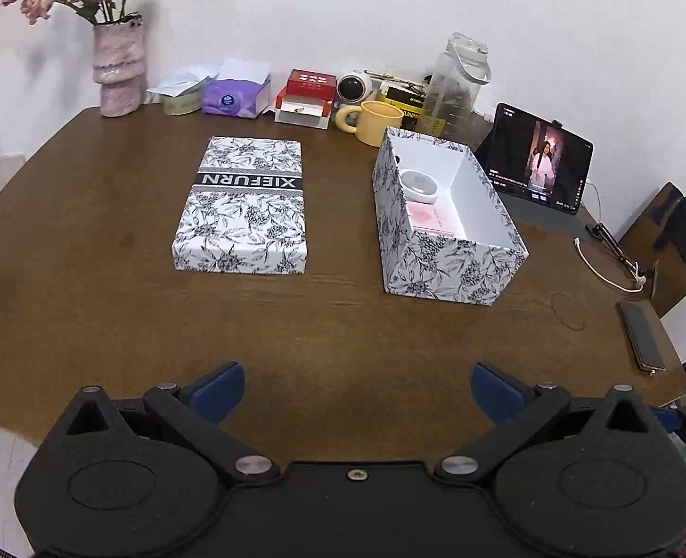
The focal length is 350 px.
Q: Give the depth of the phone at (643,335) relative to the camera.
[1] 0.23 metres [2] 0.46 metres
A: 2
Q: Which is the closer of the two, the wooden table at (113,321) or pixel (550,35)?
[1] the wooden table at (113,321) [2] pixel (550,35)
A: 1
Q: For this image, is the camera closer to pixel (251,33) or not, when compared with the box lid at (245,203)?
[1] Yes [2] No
A: 2
